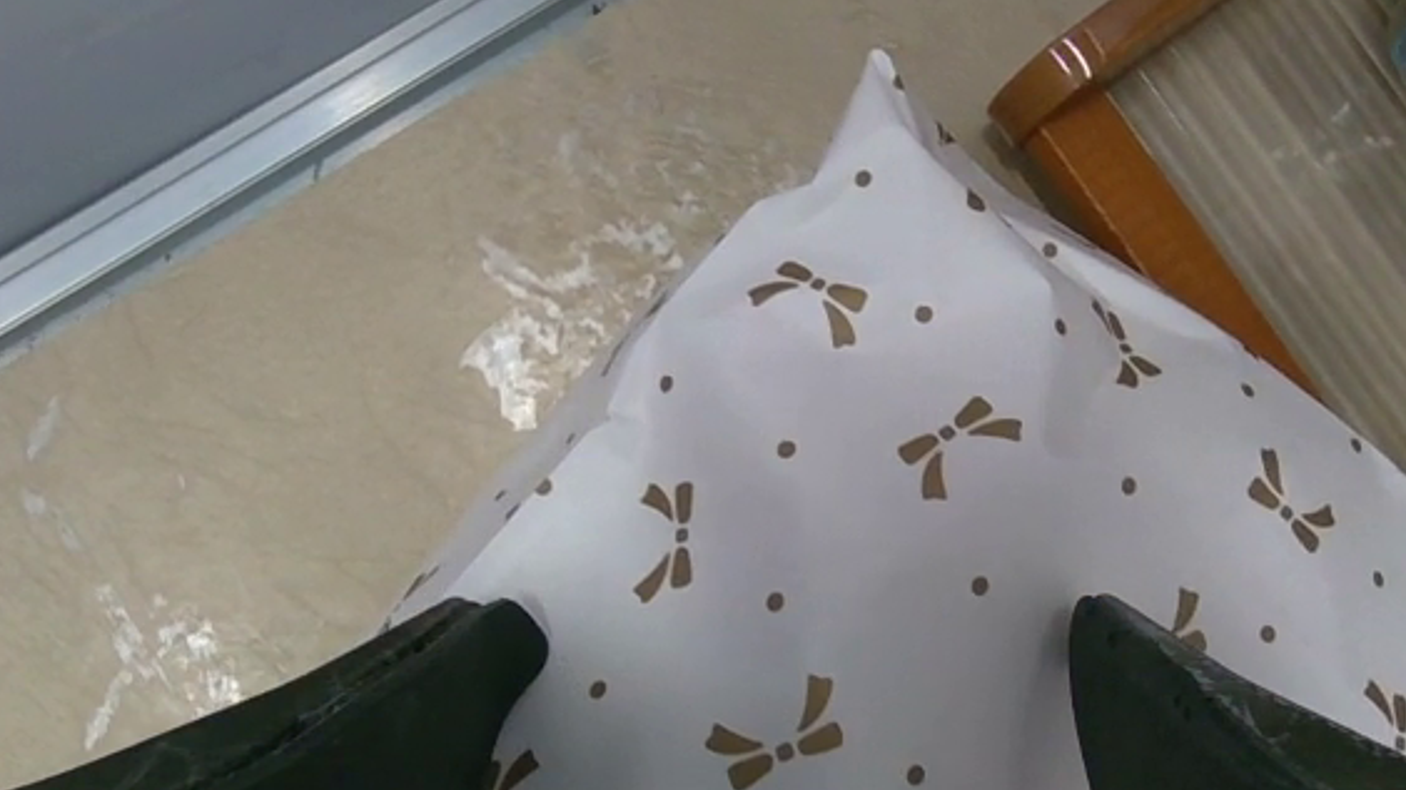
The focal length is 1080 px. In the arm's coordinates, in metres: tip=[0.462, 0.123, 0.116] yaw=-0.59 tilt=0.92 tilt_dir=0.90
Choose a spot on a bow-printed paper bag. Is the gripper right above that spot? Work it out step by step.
Bow-printed paper bag: at (913, 434)
Going straight down, the gripper lands at: (784, 617)
Gap right in the picture ≈ 0.020 m
Gap up in the picture ≈ 0.026 m
Picture right, in the arm's axes = (cos(yaw), sin(yaw)) = (cos(-0.59), sin(-0.59)) = (0.831, -0.556)
Picture up, in the arm's axes = (-sin(yaw), cos(yaw)) = (0.556, 0.831)
Move = gap right × picture right + gap up × picture up = 0.020 × (0.831, -0.556) + 0.026 × (0.556, 0.831) = (0.031, 0.010) m
Goal = tip + move = (0.462, 0.123) + (0.031, 0.010) = (0.493, 0.133) m
Length of the move = √(0.031² + 0.010²) = 0.033 m
Lined up (within 0.02 m)? 0.033 ≥ 0.02, so no
